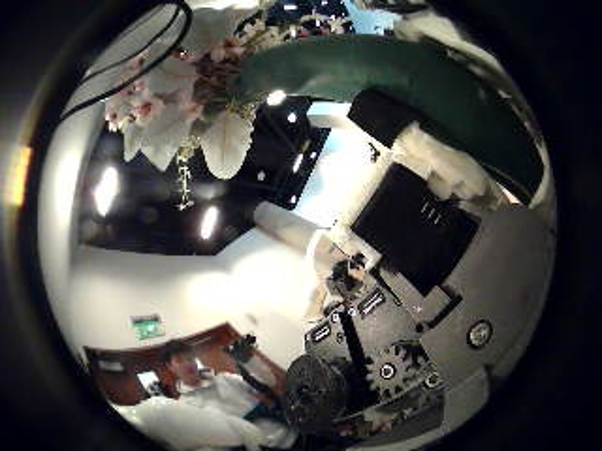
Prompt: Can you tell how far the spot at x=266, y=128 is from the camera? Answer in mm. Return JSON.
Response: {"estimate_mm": 2660}

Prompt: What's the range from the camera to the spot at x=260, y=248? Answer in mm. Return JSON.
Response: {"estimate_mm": 2879}

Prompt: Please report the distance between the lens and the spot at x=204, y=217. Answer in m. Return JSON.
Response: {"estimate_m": 2.358}

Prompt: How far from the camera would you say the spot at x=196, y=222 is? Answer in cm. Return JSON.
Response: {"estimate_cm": 226.8}

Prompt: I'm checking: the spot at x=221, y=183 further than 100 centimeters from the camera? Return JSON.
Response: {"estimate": true}

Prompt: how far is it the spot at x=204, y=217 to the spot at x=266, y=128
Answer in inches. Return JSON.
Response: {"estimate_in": 87.0}

